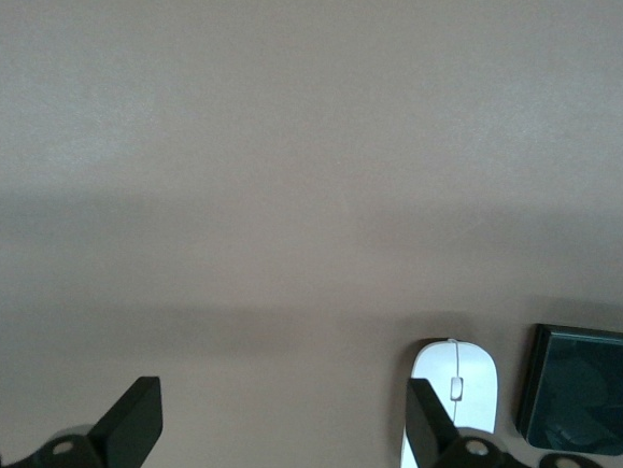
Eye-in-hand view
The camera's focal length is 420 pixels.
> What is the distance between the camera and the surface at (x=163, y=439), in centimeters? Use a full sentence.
The z-distance from the camera to the surface at (x=163, y=439) is 28.8 cm.
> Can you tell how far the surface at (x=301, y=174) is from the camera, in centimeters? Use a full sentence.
Relative to the camera, the surface at (x=301, y=174) sits at a depth of 26.3 cm.
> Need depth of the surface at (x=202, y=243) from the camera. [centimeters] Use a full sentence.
Looking through the camera, the surface at (x=202, y=243) is about 26.9 cm away.
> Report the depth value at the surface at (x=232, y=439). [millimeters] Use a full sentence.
From the viewpoint of this photo, the surface at (x=232, y=439) is 288 mm away.
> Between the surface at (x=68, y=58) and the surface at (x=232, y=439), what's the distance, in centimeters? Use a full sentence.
From the surface at (x=68, y=58) to the surface at (x=232, y=439) it is 26.9 cm.
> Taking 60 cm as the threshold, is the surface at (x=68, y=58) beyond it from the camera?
No
